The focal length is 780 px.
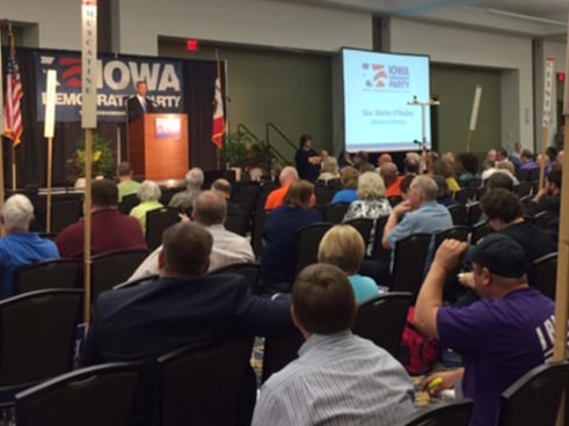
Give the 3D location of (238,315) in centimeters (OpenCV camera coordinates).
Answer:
(-16, 36, 276)

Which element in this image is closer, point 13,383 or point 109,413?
point 109,413

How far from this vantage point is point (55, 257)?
442 cm

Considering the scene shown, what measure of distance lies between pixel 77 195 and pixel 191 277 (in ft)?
27.2

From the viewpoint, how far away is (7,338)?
328 centimetres

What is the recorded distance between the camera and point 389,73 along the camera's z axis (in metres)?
17.4

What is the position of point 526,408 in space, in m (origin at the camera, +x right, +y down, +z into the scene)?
(0.66, 0.53, 2.07)

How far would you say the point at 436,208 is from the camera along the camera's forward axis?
5.53 metres

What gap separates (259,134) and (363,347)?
14776 millimetres

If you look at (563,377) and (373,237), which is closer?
(563,377)

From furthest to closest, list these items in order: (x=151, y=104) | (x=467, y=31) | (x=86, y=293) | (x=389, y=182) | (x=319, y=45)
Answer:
(x=467, y=31) → (x=319, y=45) → (x=151, y=104) → (x=389, y=182) → (x=86, y=293)

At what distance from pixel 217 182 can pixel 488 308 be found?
538 centimetres

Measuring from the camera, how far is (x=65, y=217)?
8321 mm

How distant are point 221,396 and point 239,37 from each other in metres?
13.1

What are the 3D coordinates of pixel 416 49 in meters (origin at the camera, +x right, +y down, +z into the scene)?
(3.19, -3.95, 18.59)

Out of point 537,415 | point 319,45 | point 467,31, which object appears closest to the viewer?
point 537,415

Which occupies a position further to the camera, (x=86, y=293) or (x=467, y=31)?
(x=467, y=31)

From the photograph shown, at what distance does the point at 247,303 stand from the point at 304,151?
1247 cm

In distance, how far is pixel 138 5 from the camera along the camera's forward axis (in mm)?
13483

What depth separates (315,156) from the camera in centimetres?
1540

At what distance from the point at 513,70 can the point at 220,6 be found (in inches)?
409

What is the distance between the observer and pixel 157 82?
1340cm

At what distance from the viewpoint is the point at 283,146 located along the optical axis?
1710 centimetres
